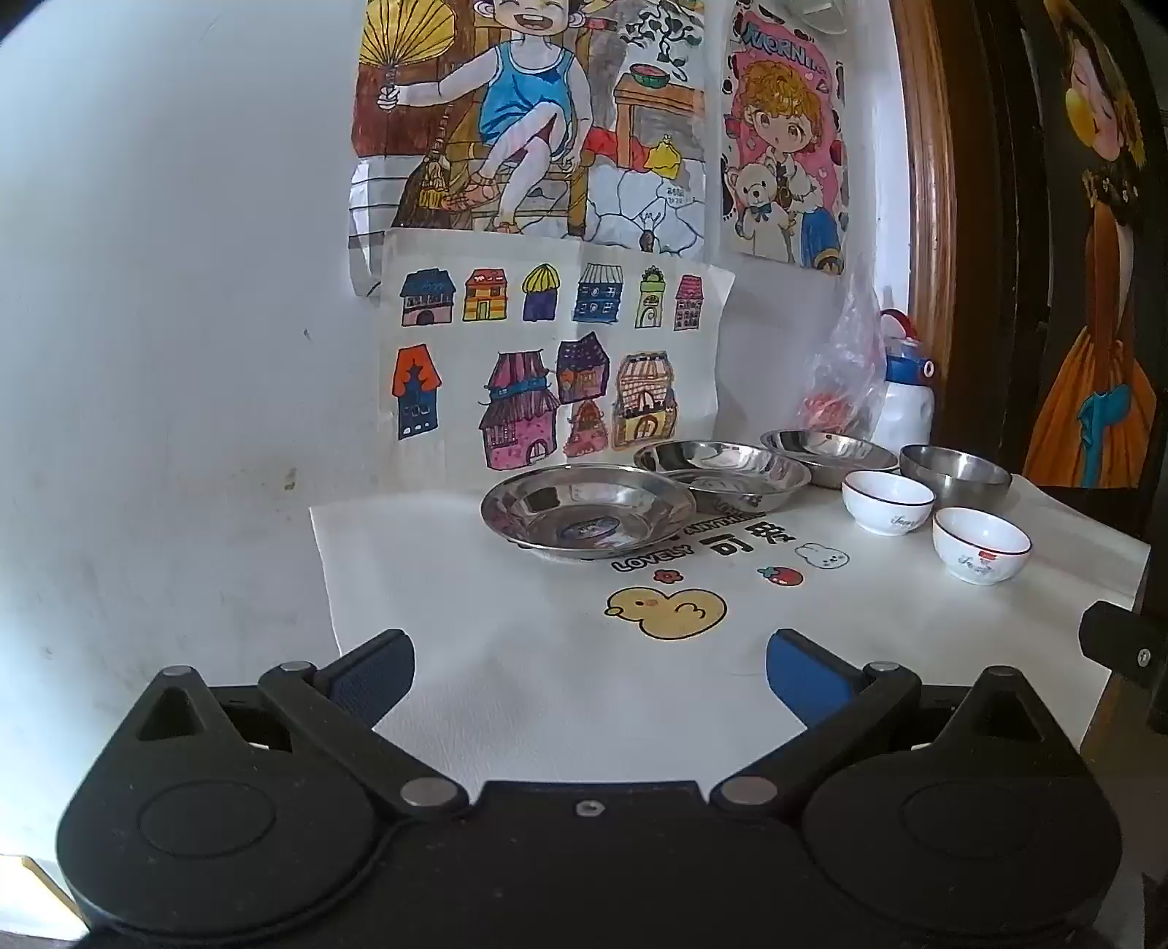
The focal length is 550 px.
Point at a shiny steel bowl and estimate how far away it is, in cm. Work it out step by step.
Position in the image: (582, 512)
Endpoints: (481, 511), (695, 511)
Apparent size = 695 - 481 = 214 px
True size ≈ 15.9 cm
Distance = focal length × true size / apparent size = 550 × 15.9 / 214 = 40.9 cm
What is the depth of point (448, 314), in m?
0.448
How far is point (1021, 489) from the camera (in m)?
0.530
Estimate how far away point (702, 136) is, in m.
0.507
